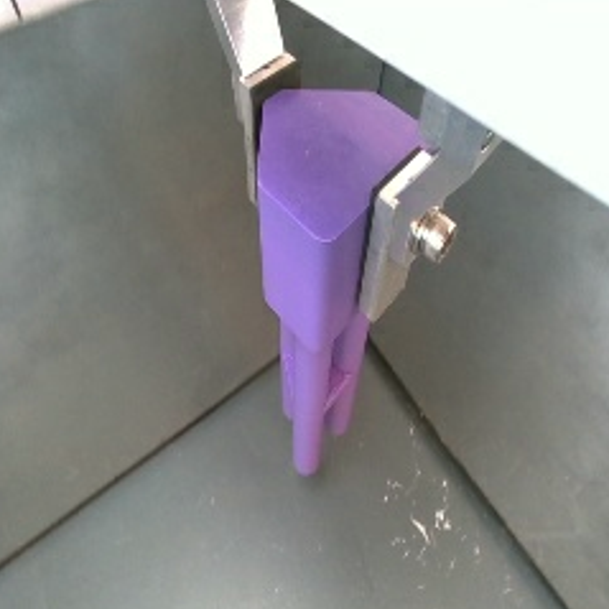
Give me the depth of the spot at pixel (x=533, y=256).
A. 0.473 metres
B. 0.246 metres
B
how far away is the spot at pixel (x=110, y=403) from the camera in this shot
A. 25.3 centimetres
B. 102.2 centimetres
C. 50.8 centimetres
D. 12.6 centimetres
A
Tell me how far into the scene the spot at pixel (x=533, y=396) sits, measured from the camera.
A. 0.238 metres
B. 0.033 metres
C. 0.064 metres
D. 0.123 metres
A
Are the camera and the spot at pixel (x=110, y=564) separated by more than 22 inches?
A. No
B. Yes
A
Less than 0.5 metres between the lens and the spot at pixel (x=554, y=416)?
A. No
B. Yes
B
